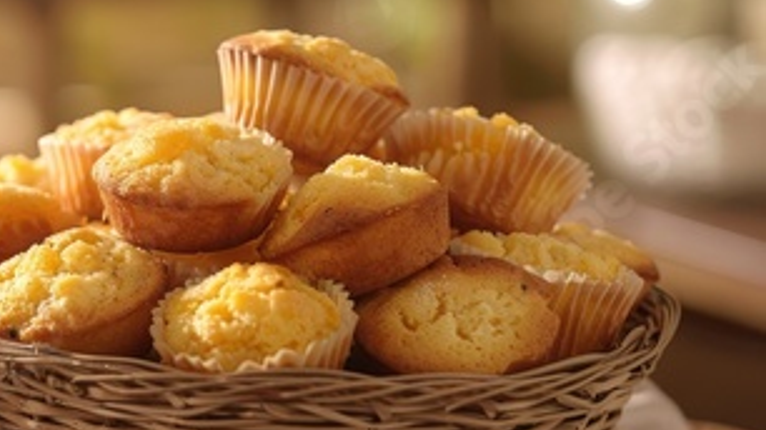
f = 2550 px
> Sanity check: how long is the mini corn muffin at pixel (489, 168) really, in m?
0.066 meters.
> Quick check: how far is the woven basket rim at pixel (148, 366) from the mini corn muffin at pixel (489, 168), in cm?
Somewhere around 15.6 centimeters.
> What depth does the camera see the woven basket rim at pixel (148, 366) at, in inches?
Maybe 29.8 inches.
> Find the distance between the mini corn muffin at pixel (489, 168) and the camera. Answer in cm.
84.6 centimeters, roughly.
